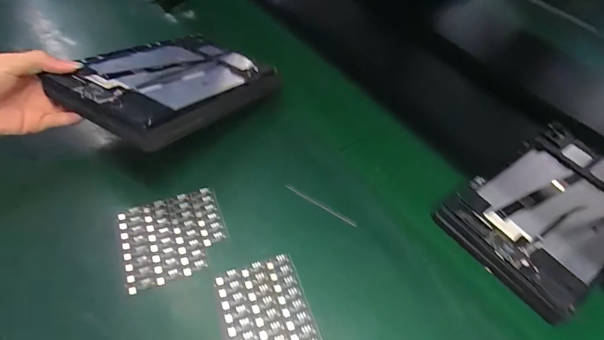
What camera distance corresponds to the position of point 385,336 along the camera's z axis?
371mm

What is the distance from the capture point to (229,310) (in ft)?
1.114

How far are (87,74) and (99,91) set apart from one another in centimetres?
3.8

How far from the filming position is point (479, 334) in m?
0.360

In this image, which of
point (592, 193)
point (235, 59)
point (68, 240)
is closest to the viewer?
point (68, 240)

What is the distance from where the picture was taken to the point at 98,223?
0.397m

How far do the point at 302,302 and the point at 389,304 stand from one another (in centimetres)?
9.7

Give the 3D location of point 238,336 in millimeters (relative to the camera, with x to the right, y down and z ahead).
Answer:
(-57, 148, 327)

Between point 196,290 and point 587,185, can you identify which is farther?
point 587,185

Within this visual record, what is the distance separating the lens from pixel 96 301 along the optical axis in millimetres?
342

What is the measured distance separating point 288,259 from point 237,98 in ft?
0.705

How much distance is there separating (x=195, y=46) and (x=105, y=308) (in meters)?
0.388

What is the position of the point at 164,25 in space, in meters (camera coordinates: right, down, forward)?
(-0.313, -0.331, 0.840)

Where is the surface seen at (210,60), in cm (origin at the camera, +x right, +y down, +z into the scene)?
(-13.1, -15.7, 52.5)

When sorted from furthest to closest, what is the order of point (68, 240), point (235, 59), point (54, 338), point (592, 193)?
1. point (235, 59)
2. point (592, 193)
3. point (68, 240)
4. point (54, 338)

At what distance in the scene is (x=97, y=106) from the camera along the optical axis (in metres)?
0.373

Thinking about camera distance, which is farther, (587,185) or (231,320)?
(587,185)

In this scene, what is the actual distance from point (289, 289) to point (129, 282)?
0.504 feet

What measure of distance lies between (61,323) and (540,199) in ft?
1.705

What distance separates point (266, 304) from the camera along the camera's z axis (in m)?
0.346

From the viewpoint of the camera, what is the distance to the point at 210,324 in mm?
352

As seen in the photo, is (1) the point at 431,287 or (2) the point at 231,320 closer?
(2) the point at 231,320

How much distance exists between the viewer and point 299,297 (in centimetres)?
35.3
